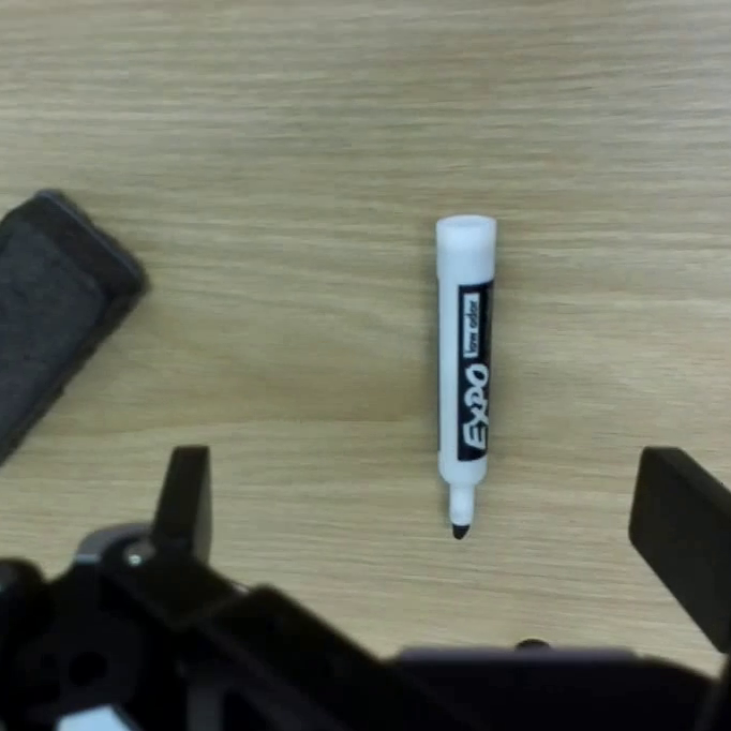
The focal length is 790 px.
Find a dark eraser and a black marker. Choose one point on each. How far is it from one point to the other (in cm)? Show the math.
Dark eraser: at (10, 344), depth ≈ 28.1 cm
Black marker: at (465, 353), depth ≈ 25.2 cm
Gap across the image ≈ 15.6 cm
Depth gap = 28.1 - 25.2 = 2.9 cm
Straight-line distance = sqrt(gap across the image^2 + depth gap^2) = sqrt(15.6^2 + 2.9^2) = 15.9 cm
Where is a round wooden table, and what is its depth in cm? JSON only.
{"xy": [266, 117], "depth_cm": 25.6}
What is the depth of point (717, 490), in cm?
13.5
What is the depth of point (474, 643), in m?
0.319
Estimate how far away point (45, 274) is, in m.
0.267
